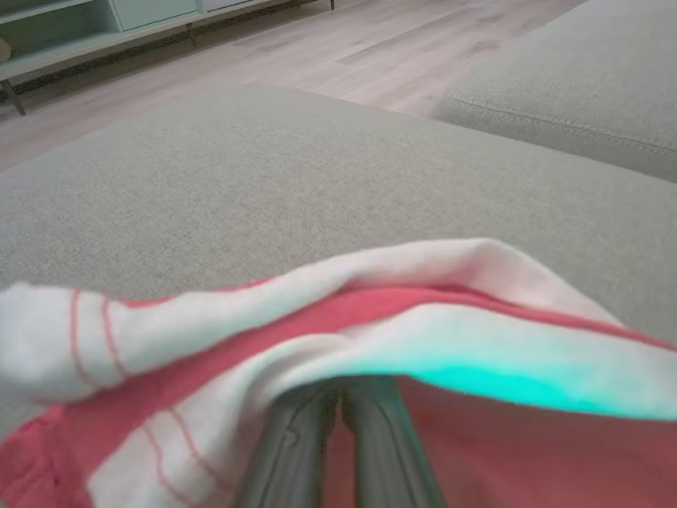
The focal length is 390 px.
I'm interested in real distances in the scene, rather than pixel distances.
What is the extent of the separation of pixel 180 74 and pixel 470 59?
1.278 m

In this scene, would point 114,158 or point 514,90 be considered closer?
point 114,158

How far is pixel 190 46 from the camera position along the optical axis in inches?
87.93

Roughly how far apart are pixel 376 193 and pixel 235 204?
0.092m

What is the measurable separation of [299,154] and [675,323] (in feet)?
0.828

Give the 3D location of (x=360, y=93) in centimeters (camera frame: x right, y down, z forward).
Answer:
(7.7, -57.7, 147.4)

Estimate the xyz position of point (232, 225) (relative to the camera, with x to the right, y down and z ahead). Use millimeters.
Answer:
(-65, -17, 241)

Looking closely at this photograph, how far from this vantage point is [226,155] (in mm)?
321

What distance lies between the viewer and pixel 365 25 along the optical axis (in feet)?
7.505

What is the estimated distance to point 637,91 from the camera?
1.380 feet

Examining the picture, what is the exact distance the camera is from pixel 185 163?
31.7 cm

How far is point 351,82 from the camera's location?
5.169 ft

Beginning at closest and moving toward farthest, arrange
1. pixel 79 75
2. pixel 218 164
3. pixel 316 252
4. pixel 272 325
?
pixel 272 325, pixel 316 252, pixel 218 164, pixel 79 75

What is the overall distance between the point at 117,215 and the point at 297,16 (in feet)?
9.053

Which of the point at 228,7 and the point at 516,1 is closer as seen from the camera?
the point at 228,7

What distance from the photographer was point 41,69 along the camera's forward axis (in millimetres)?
1827

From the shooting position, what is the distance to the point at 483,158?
0.294 metres

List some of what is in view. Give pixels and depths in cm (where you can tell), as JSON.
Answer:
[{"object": "garment", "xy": [336, 320]}, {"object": "cabinet", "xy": [64, 17], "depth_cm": 169.3}]
